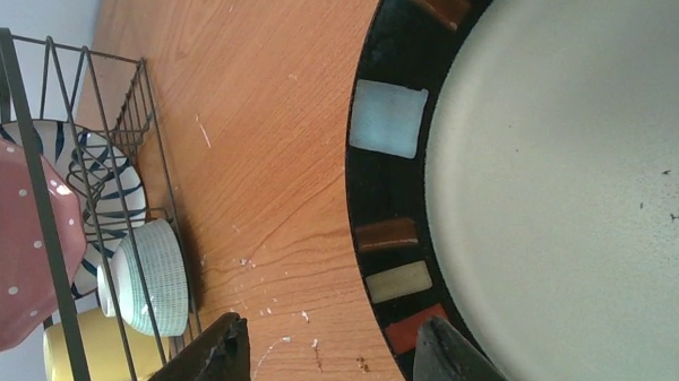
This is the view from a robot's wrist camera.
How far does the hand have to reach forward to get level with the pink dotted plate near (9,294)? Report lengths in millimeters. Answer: approx. 218 millimeters
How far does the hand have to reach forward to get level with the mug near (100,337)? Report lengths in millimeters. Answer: approx. 224 millimeters
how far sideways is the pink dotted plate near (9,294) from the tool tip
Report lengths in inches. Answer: left by 11.1 inches
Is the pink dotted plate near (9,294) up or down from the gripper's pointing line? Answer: down
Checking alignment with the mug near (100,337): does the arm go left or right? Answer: left
